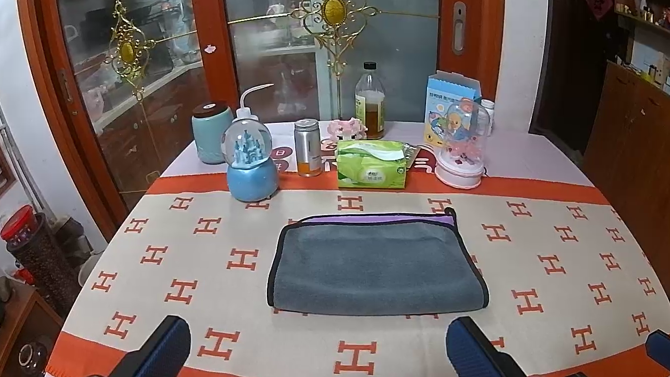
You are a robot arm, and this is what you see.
To drag the blue snow globe away from the green tissue pack, should I pull it rightward in the picture?

No.

Panning which way, right or left, would carry the pink dome toy out of view before it ever reaches the centre?

Left.

To bring the bottle @ [369, 101] into the middle of the view after focusing on the blue snow globe, should I tell the operator to pan left or right?

Right.

If the frame stays fixed, which way must the picture move to put the pink dome toy in the centre, right or left?

Left.

Does nudging the teal cup toward the right edge of the picture mean closing in on the green tissue pack sideways?

Yes.

